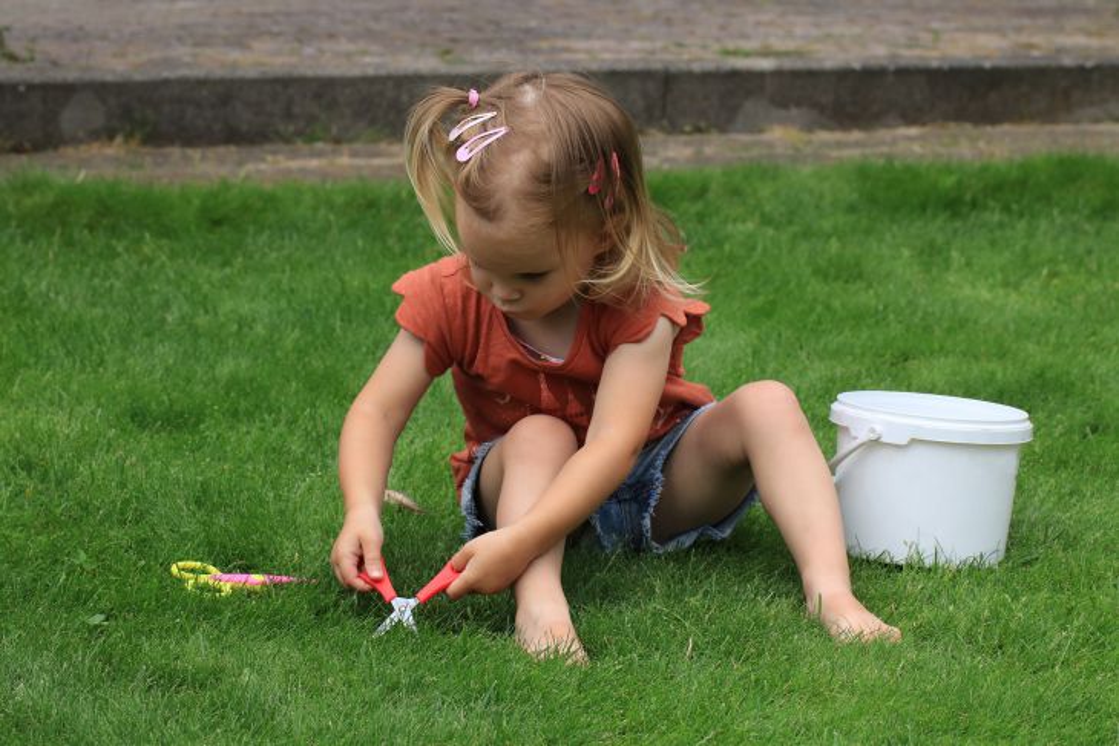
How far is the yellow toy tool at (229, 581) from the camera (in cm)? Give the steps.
Edge pixels: (174, 562), (304, 582)
Real size across the view ≈ 21.3 cm
Size in the image = √((304 - 174)² + (582 - 562)²) = 132 px
Focal length ≈ 3200 px
Depth = focal length × real size / size in the image = 3200 × 21.3 / 132 = 516.4 cm
